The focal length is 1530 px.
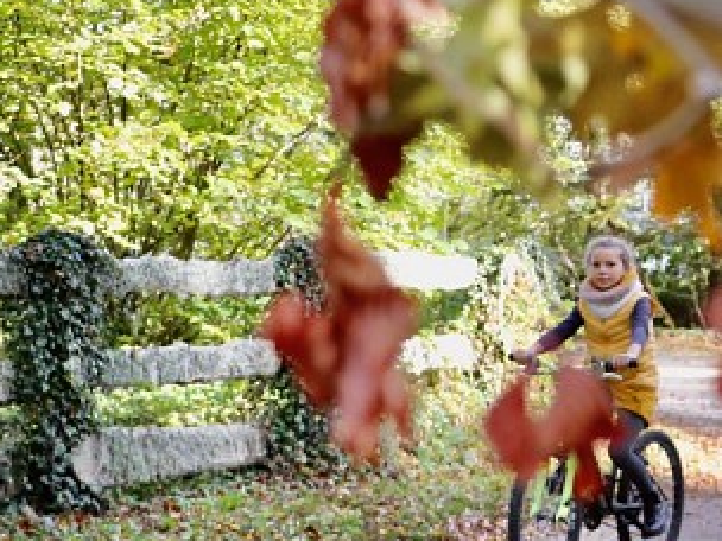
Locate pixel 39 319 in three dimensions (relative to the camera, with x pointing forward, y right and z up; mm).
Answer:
(10198, -2139, -326)

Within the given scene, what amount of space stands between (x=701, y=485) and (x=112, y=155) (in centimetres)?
580

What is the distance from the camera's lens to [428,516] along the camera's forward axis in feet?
33.8

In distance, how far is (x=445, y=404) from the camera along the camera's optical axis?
45.8 feet

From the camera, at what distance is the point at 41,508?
10.00m

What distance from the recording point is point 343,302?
1139 mm

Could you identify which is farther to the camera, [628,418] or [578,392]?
[628,418]

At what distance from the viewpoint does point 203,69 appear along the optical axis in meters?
11.0

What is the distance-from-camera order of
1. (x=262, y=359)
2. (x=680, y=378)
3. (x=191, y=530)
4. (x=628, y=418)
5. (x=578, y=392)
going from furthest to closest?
(x=680, y=378), (x=262, y=359), (x=191, y=530), (x=628, y=418), (x=578, y=392)

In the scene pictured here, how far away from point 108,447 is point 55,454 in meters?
0.53

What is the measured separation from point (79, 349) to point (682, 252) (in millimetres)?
12081

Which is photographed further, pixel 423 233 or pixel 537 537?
pixel 423 233

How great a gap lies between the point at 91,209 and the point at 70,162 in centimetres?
38

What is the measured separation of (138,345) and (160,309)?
33cm

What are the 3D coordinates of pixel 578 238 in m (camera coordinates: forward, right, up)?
(17.45, 2.49, 0.37)

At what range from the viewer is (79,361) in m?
10.4

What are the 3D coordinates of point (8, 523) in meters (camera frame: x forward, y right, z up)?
(9.56, -2.21, -1.58)

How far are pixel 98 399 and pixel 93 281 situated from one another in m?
1.21

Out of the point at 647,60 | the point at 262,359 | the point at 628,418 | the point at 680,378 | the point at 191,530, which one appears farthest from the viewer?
the point at 680,378

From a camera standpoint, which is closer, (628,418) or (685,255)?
(628,418)

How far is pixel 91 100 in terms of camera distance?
10947 millimetres

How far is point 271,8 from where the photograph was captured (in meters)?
10.8

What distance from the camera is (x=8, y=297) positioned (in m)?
10.2
